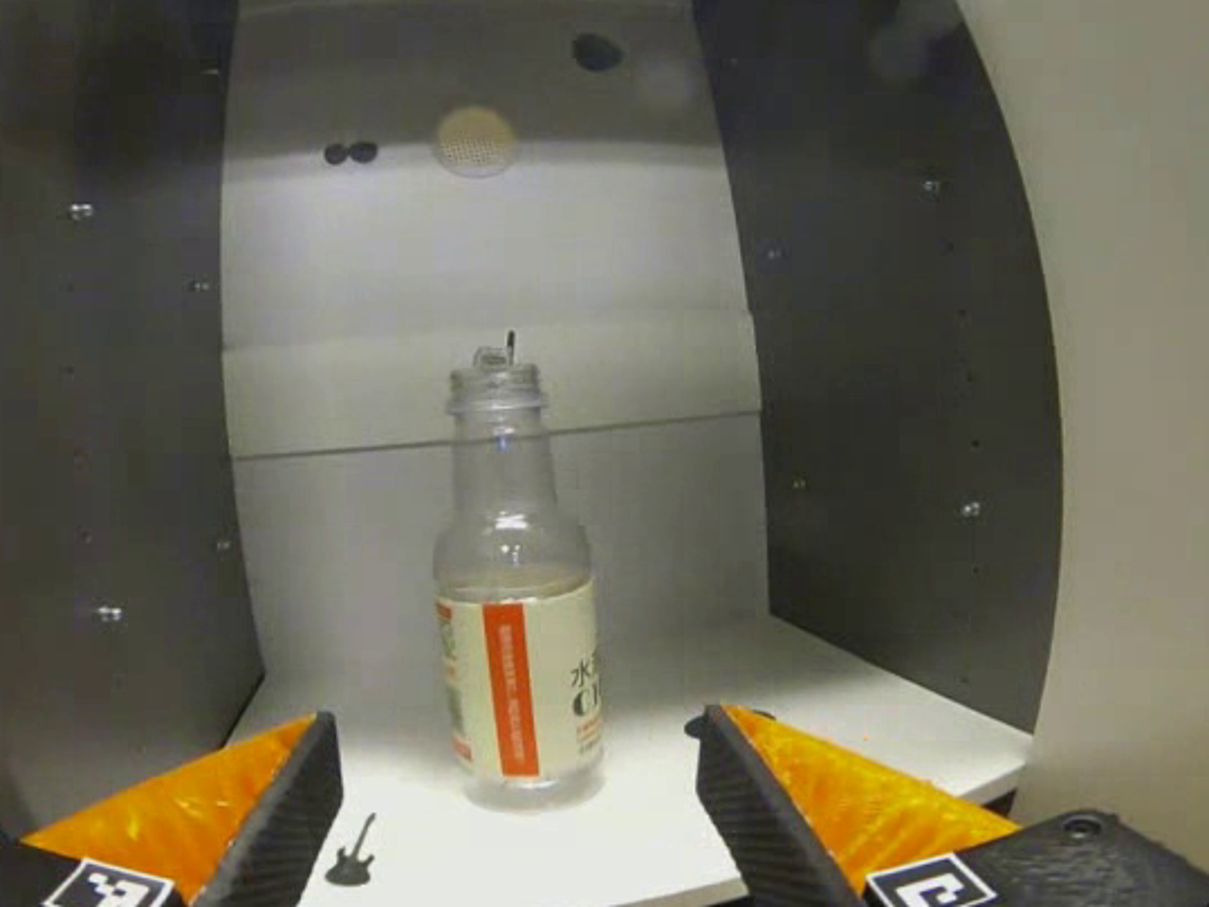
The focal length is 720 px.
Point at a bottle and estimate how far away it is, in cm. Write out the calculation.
Position in the image: (514, 598)
Edges: (435, 579), (592, 564)
Span in pixels = sqrt((592 - 435)^2 + (579 - 564)^2) = 158 px
Physical span ≈ 5.9 cm
Depth = focal length * physical span / span in pixels = 720 * 5.9 / 158 = 26.9 cm
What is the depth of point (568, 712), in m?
0.251
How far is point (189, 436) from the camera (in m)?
0.347
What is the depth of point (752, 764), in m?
0.112
